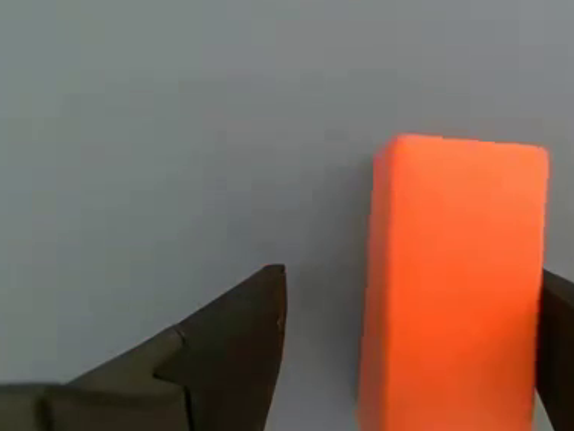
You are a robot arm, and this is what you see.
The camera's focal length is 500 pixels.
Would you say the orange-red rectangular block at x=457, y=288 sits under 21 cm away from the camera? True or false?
true
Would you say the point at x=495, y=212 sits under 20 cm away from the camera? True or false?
true
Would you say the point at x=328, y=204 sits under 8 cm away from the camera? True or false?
false
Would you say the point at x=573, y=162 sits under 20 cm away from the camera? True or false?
true
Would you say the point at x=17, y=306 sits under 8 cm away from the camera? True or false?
false
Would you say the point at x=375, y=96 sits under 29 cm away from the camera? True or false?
true
